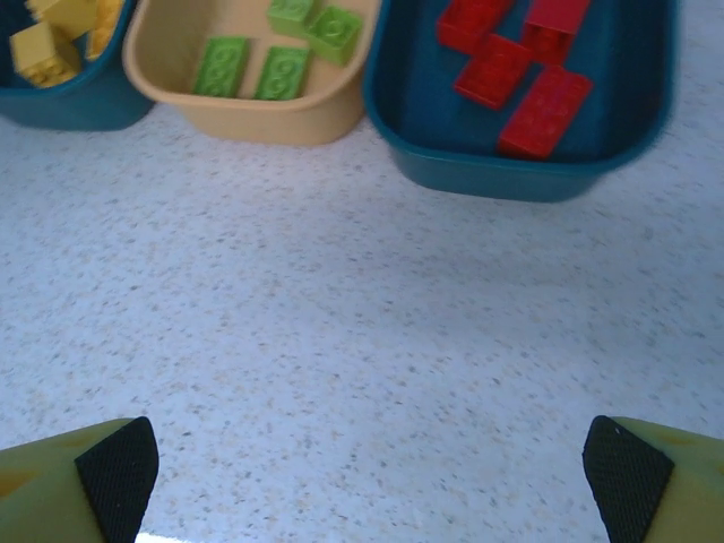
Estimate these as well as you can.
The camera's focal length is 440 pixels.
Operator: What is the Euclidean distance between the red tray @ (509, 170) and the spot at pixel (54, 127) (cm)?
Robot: 34.8
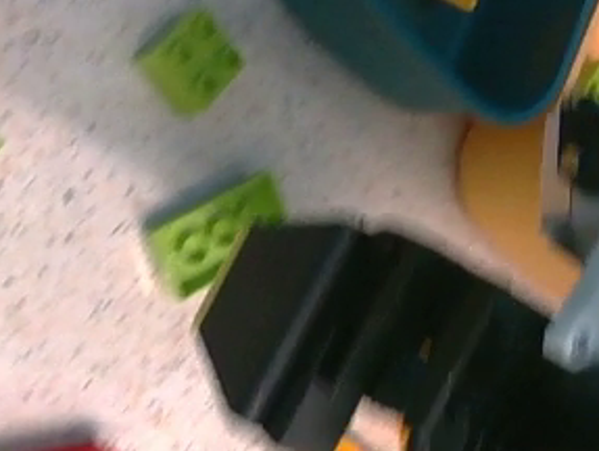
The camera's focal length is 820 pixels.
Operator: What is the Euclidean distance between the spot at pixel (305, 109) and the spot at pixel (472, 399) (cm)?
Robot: 21.4
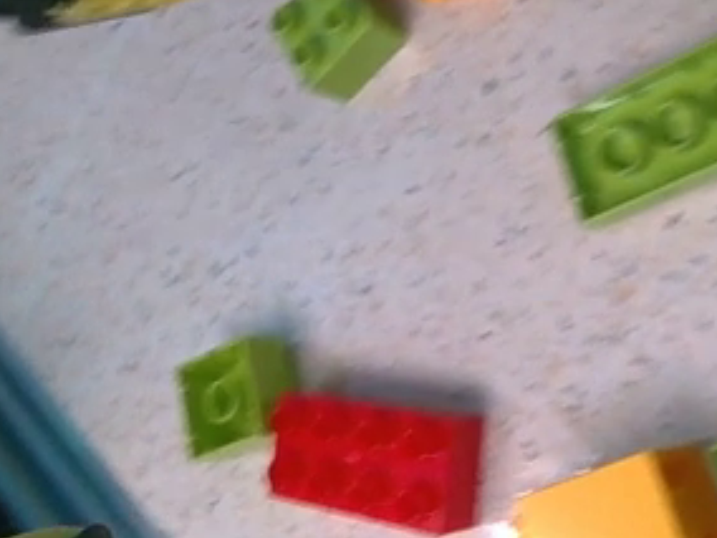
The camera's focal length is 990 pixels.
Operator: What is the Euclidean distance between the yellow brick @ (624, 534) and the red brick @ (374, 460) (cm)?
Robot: 8.3
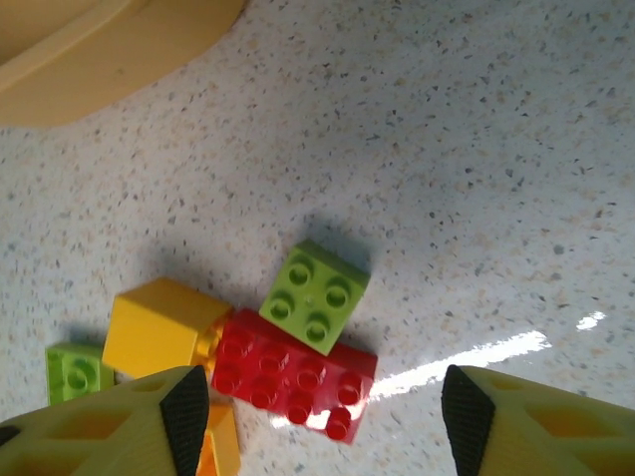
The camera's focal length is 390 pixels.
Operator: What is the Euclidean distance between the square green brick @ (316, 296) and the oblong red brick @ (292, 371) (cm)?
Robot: 3.3
